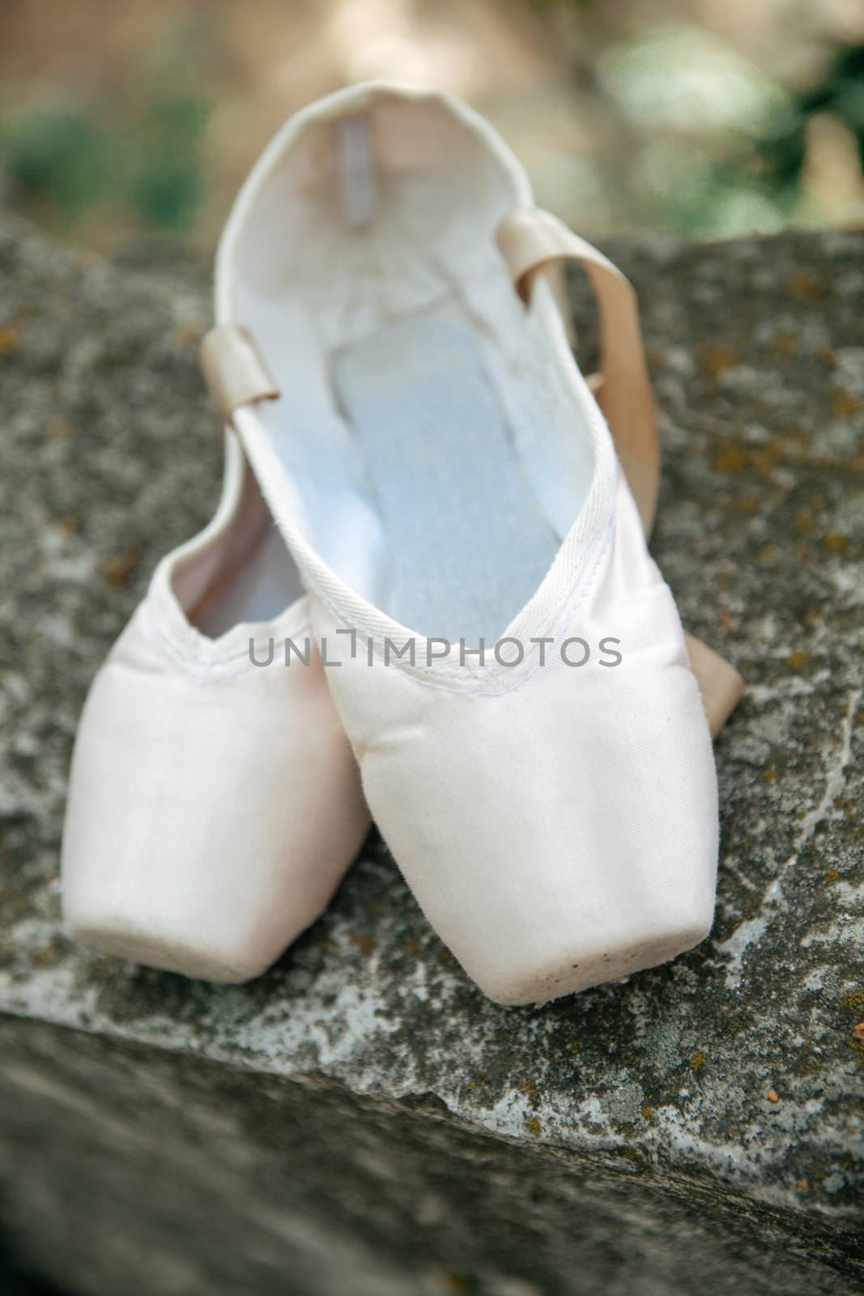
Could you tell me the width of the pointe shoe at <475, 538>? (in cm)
7.3
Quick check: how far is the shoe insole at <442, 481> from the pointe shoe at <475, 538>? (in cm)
2.0
